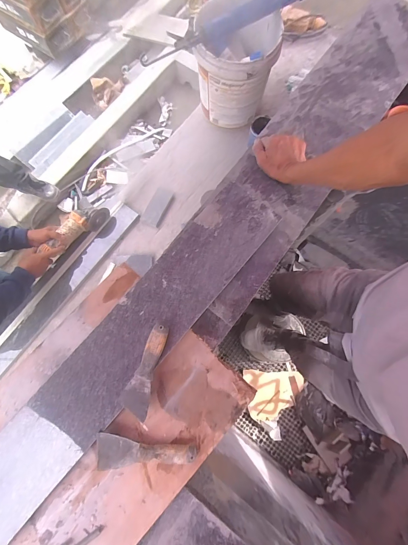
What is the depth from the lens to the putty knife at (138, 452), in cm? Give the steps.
Opposite edges: (97, 451), (197, 451)
Physical size across the line of sight ≈ 18.0 cm
Size in the image = 197 - 97 = 100 px
Focal length ≈ 260 px
Distance = focal length * physical size / size in the image = 260 * 18.0 / 100 = 46.8 cm
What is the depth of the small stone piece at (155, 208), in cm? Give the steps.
Opposite edges: (168, 190), (147, 225)
Physical size across the line of sight ≈ 17.0 cm
Size in the image = sqrt((168 - 147)^2 + (225 - 190)^2) = 41 px
Distance = focal length * physical size / size in the image = 260 * 17.0 / 41 = 107.8 cm
